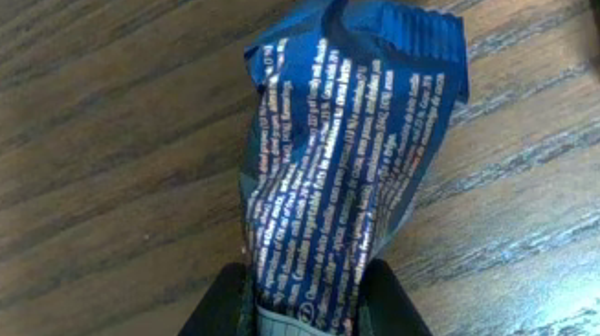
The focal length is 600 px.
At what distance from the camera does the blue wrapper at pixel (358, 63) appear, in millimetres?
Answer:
83 mm
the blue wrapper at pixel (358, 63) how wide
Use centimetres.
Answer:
2.6 cm
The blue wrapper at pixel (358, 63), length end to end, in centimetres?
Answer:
4.7 cm
